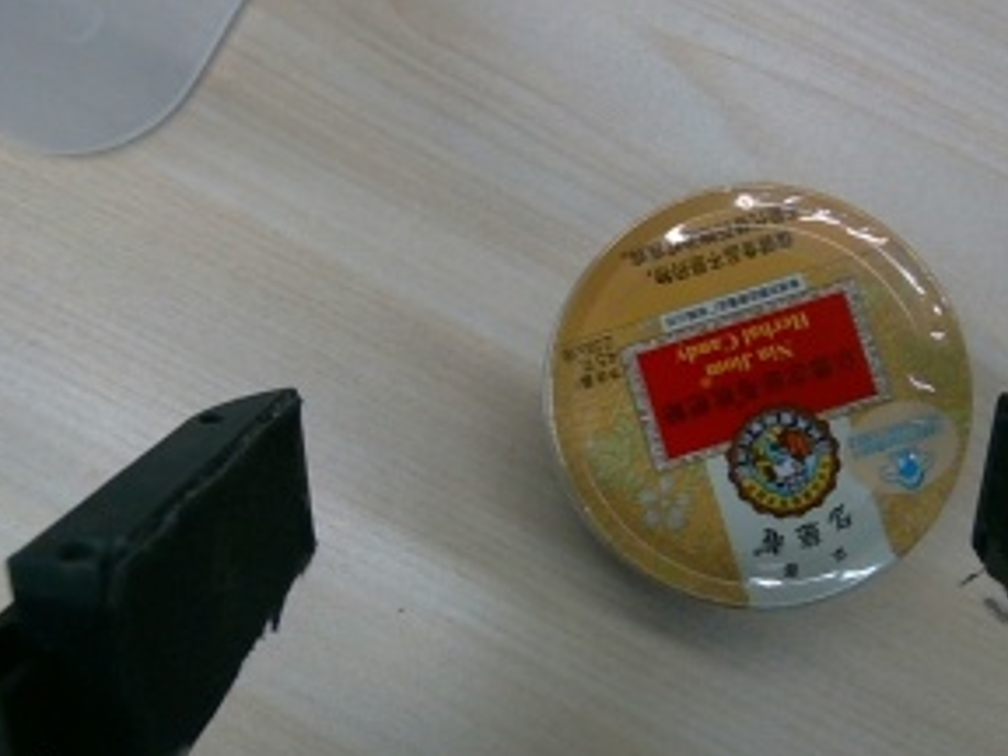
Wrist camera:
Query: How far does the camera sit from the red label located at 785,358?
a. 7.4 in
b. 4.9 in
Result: b
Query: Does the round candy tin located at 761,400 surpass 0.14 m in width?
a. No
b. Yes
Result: a
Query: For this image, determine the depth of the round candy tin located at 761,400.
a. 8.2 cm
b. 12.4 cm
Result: b
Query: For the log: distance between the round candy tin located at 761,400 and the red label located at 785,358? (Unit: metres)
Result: 0.008 m
